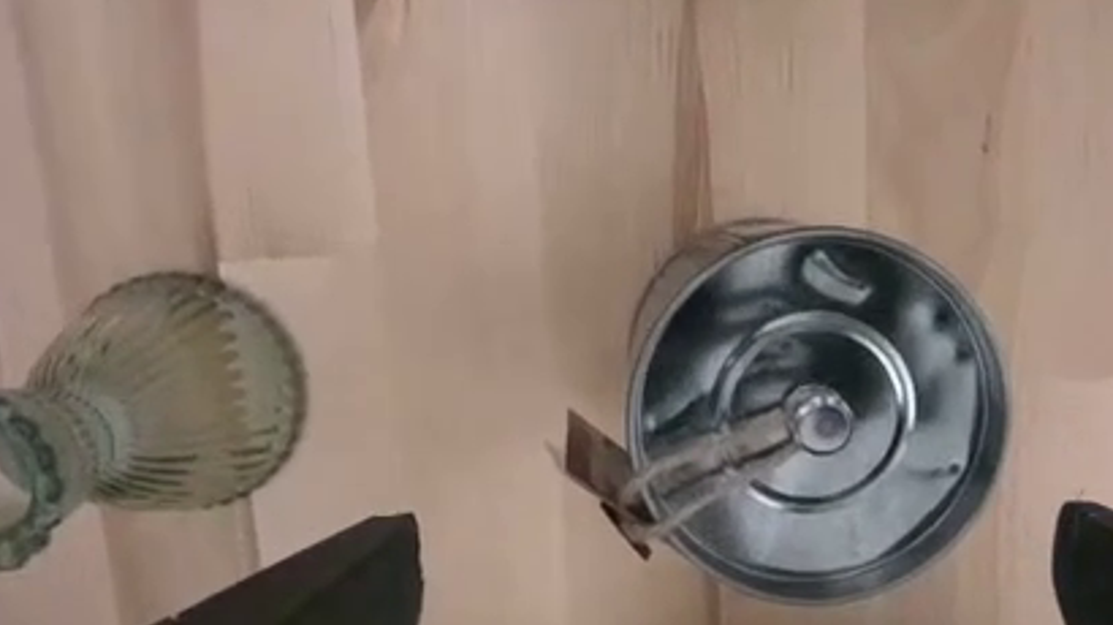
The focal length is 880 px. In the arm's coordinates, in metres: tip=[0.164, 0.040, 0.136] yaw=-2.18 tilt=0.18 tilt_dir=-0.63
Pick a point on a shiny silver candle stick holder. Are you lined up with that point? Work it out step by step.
Shiny silver candle stick holder: at (815, 414)
Where the gripper would land: (716, 432)
Gap right in the image: about 0.018 m
Gap up in the image: about 0.004 m
Image right, in the arm's axes = (cos(yaw), sin(yaw)) = (cos(-2.18), sin(-2.18)) = (-0.572, -0.820)
Image up, in the arm's axes = (-sin(yaw), cos(yaw)) = (0.820, -0.572)
Move = gap right * image right + gap up * image up = 0.018 * (-0.572, -0.820) + 0.004 * (0.820, -0.572) = (-0.007, -0.017) m
New position = tip + move = (0.164, 0.040) + (-0.007, -0.017) = (0.157, 0.023) m
Distance to move = sqrt((-0.007)^2 + (-0.017)^2) = 0.018 m
Lined up (within 0.02 m)? 0.018 < 0.02, so yes
